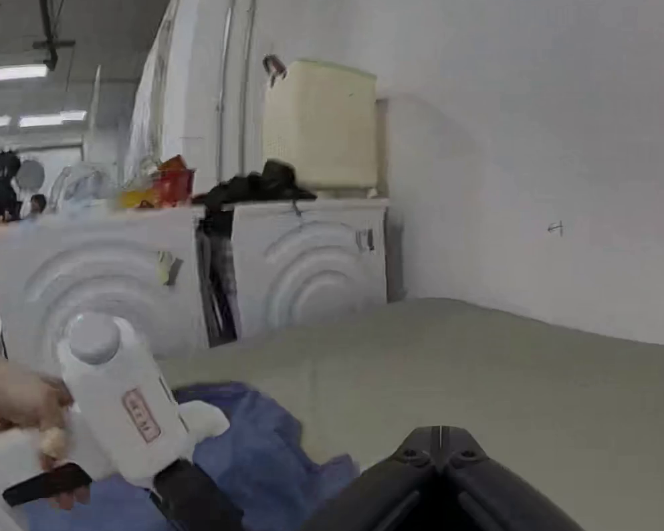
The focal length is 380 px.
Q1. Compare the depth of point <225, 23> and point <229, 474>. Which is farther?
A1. Point <225, 23>

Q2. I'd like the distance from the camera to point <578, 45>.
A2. About 76.2 cm

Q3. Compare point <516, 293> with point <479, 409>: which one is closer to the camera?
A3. Point <479, 409>

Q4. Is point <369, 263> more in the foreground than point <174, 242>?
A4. No

